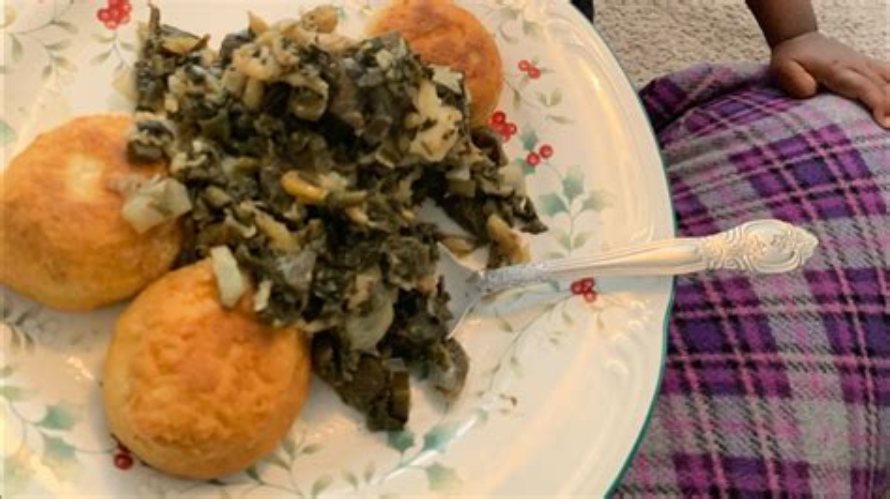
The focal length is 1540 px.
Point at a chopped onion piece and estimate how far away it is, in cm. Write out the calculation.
Pixel: (156, 205)
Edge pixels: (124, 218), (186, 190)
Size in the image = √((186 - 124)² + (218 - 190)²) = 68 px
Actual size ≈ 2.1 cm
Distance = focal length × actual size / size in the image = 1540 × 2.1 / 68 = 47.6 cm
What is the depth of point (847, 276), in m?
0.601
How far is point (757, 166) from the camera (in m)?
0.628
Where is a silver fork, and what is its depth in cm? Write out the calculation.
Pixel: (641, 261)
Edge pixels: (445, 287), (817, 242)
Size in the image = √((817 - 445)² + (287 - 242)²) = 375 px
Actual size ≈ 13.4 cm
Distance = focal length × actual size / size in the image = 1540 × 13.4 / 375 = 55.0 cm
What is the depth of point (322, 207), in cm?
51.0
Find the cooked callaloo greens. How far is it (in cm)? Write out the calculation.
Pixel: (329, 192)
Edge pixels: (153, 8), (464, 379)
Size in the image = √((464 - 153)² + (379 - 8)²) = 484 px
Actual size ≈ 16.2 cm
Distance = focal length × actual size / size in the image = 1540 × 16.2 / 484 = 51.5 cm
